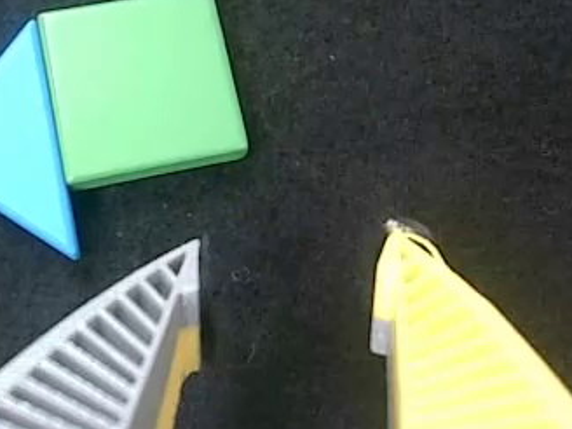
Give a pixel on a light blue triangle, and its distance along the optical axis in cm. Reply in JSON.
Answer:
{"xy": [9, 156], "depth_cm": 14.5}

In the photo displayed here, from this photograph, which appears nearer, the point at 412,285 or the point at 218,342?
the point at 412,285

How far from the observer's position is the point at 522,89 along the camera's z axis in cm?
17.2

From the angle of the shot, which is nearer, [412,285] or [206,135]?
[412,285]

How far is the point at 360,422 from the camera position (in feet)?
0.515

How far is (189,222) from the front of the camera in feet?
0.514

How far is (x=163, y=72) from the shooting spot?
15.2 cm

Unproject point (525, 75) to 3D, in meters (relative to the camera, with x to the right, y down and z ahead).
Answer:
(0.052, -0.030, 0.173)

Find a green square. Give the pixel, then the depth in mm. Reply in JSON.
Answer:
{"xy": [142, 84], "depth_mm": 151}

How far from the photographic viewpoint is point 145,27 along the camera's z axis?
152 millimetres

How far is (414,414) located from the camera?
98mm

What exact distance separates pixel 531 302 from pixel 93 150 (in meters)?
0.092

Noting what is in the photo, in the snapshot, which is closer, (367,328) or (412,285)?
(412,285)

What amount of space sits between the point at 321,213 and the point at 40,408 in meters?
0.081

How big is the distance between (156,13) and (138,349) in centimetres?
7.5

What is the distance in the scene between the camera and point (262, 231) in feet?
0.522

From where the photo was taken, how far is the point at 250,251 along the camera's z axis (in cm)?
15.8

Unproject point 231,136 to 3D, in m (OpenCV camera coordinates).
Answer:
(-0.011, -0.015, 0.152)

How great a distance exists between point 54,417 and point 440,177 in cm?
10.0
